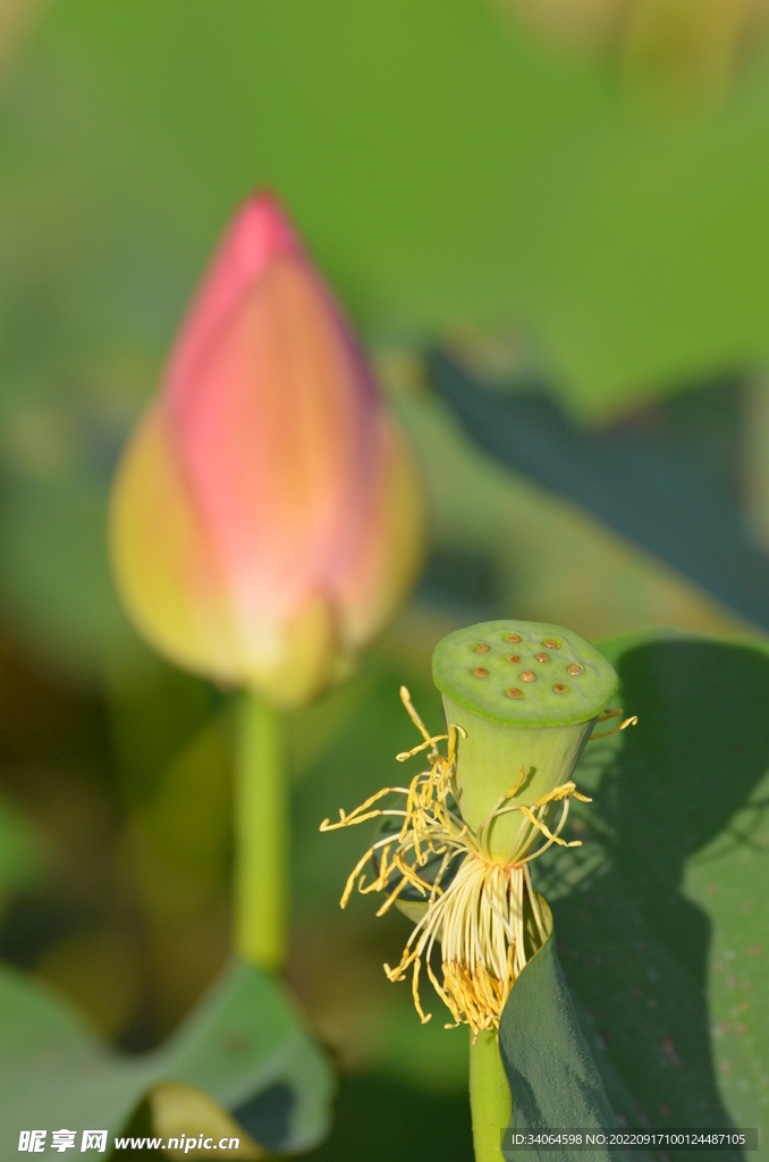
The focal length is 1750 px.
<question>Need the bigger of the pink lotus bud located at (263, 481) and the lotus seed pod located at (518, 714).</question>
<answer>pink lotus bud</answer>
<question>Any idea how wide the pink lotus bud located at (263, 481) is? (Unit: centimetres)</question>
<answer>6.6</answer>
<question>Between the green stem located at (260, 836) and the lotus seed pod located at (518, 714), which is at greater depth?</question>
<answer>green stem</answer>
